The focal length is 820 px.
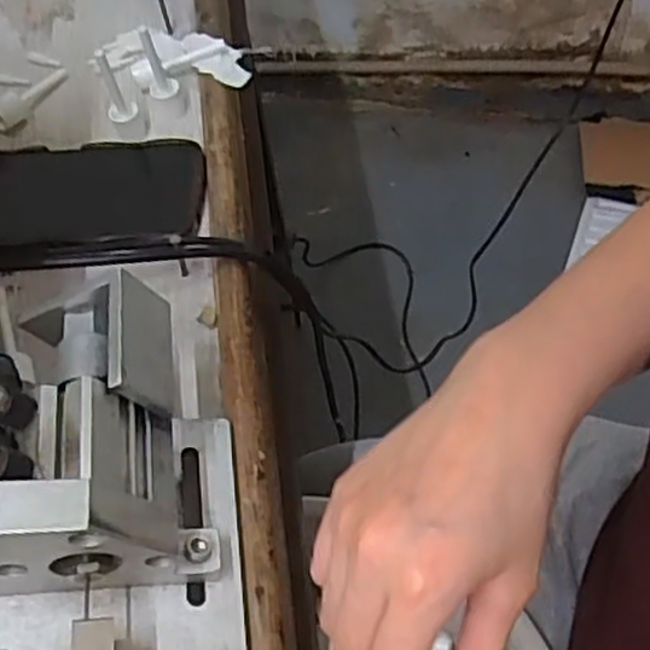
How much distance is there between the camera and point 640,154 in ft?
4.769

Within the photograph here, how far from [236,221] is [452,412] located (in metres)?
0.251

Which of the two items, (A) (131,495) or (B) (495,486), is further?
(A) (131,495)

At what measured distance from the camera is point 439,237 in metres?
1.591

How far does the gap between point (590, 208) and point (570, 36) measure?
12.19 inches

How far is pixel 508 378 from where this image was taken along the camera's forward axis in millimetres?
298

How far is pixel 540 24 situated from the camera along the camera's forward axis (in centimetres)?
145.9

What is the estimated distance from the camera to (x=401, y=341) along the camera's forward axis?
52.31 inches

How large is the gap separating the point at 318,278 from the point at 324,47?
1.773ft

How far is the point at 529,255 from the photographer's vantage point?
143.5 cm

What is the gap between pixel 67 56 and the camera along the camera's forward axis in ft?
2.032

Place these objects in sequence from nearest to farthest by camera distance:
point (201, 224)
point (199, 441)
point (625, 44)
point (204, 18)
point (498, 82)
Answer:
1. point (199, 441)
2. point (201, 224)
3. point (204, 18)
4. point (625, 44)
5. point (498, 82)

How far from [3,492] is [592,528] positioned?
35.9 cm

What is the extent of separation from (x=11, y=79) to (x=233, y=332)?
0.295 meters

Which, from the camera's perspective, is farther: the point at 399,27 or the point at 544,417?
the point at 399,27

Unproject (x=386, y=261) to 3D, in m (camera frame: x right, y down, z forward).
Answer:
(0.108, -0.109, 1.442)

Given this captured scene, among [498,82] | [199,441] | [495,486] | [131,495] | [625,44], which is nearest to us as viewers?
[495,486]

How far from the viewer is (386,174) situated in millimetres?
1584

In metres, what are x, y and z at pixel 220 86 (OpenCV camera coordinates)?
(-0.069, -0.158, 0.569)

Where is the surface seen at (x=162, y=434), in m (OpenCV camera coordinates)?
(-0.071, 0.048, 0.363)

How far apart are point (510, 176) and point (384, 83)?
320 millimetres

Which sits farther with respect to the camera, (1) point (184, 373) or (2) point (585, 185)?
(2) point (585, 185)

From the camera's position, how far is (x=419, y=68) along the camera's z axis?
1617 millimetres
